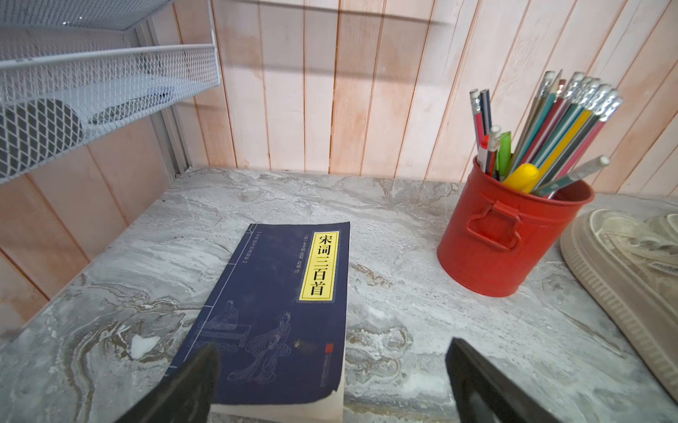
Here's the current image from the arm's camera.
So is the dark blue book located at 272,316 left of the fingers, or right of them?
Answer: Left, no doubt.
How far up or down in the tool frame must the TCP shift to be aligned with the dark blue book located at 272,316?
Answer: It's 0.073 m down.
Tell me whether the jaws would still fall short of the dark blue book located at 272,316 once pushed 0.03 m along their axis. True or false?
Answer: True.
